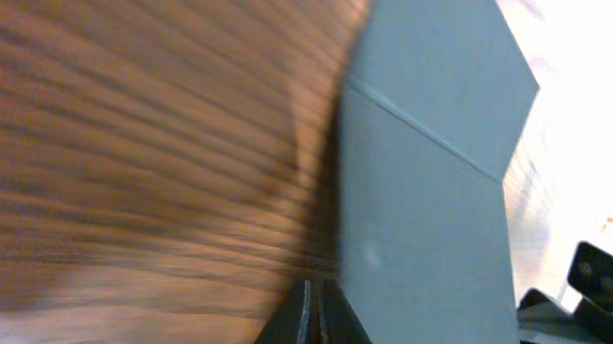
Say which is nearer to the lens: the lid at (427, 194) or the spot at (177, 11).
The spot at (177, 11), I think.
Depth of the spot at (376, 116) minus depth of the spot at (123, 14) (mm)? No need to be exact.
It's 68 mm farther away.
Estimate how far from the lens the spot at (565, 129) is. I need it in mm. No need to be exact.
I'd estimate 355 mm.
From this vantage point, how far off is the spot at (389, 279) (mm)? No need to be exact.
It's about 183 mm away.
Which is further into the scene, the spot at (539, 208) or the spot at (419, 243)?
The spot at (539, 208), by depth.
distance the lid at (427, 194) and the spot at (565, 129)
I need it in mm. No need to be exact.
It comes to 270 mm.
